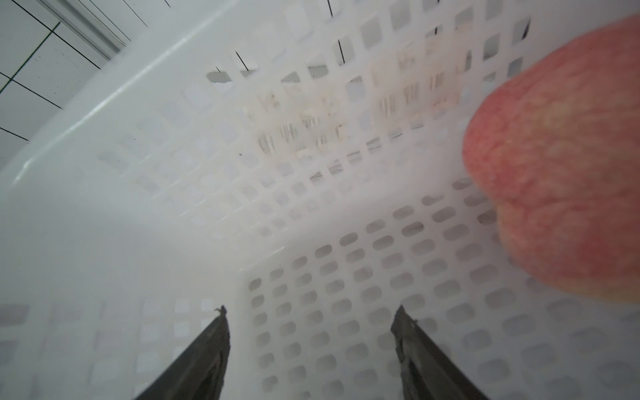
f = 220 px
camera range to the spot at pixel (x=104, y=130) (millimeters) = 101
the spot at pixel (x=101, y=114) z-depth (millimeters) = 96
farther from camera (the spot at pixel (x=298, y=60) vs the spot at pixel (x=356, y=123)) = spot at pixel (x=356, y=123)
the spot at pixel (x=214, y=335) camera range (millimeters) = 81
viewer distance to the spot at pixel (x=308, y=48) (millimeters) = 94
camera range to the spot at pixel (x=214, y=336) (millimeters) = 81
